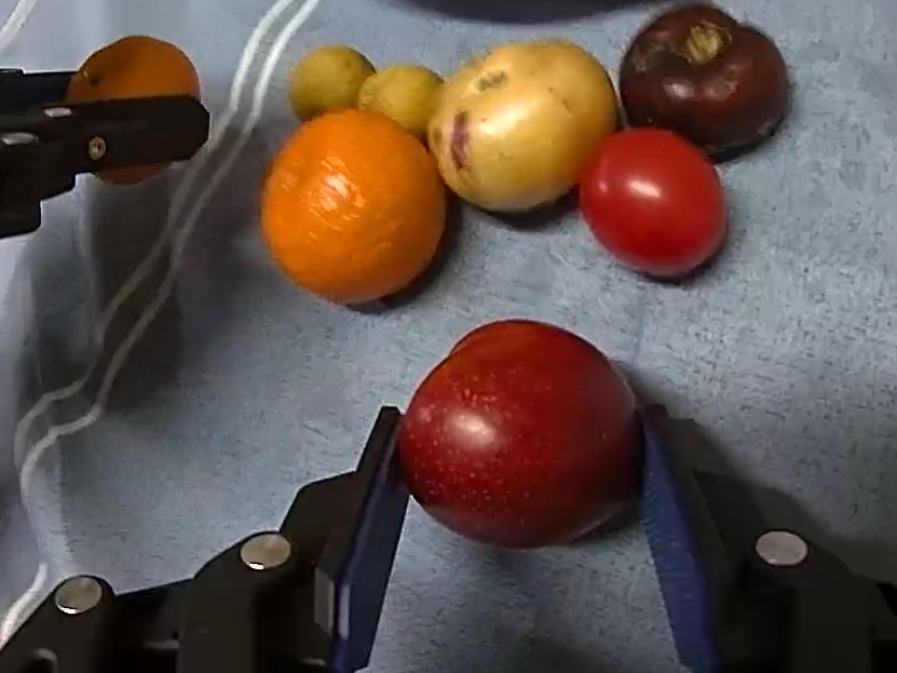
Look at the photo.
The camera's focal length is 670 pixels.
**What sign is the red tomato at column 652, row 201's horizontal offset from centre if leftward counts as positive, positive or negative?**
negative

**When pixel columns are numbered from the left, which object has the smaller column index, the dark red plum or the dark purple fruit at column 702, row 81?**
the dark red plum

**Sliding a ruler held flat across the picture from its top edge downward, which of the dark red plum or the dark purple fruit at column 702, row 81 does the ruler reach first?**
the dark purple fruit

**Which half of a mirrored copy of this photo contains the dark purple fruit at column 702, row 81, right or left?**
left

**If the red tomato at column 652, row 201 were dragged vertically to the bottom of the photo, would the bottom-right quarter contain it?**
yes

